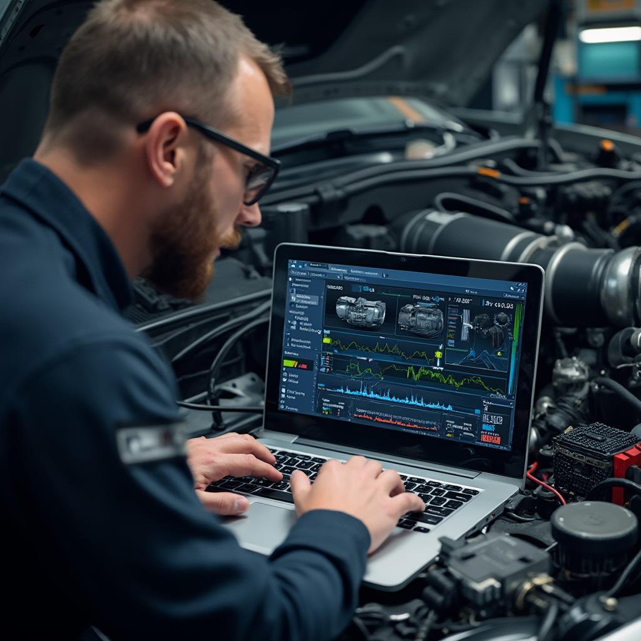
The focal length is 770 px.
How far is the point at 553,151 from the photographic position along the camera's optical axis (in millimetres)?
2377

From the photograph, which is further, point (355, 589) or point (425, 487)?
point (425, 487)

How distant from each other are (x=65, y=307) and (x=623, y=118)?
7.96 metres

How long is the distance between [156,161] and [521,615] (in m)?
0.58

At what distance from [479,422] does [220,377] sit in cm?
60

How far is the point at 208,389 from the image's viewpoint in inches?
54.6

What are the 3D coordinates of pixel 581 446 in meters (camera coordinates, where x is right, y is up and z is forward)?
(0.35, -0.17, 1.02)

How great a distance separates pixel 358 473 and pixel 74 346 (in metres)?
0.43

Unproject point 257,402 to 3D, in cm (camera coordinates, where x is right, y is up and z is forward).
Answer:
(-12, -15, 143)

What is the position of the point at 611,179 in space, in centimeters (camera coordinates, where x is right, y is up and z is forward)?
(81, 39, 215)

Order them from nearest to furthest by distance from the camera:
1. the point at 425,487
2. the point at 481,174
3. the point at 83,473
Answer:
1. the point at 83,473
2. the point at 425,487
3. the point at 481,174

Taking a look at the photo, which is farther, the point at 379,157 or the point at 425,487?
the point at 379,157

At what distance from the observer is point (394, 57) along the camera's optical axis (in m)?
2.46

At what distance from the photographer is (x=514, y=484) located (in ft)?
3.47

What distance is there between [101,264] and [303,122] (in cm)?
157

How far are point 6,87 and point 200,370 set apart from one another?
0.68m

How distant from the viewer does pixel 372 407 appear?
1.16 meters

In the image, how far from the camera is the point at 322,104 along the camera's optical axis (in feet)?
7.73

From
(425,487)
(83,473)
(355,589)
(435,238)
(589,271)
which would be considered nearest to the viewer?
(83,473)

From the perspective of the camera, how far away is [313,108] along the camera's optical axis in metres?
2.32

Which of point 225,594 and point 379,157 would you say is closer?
point 225,594

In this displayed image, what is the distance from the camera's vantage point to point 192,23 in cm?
79

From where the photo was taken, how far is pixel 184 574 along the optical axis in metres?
0.61
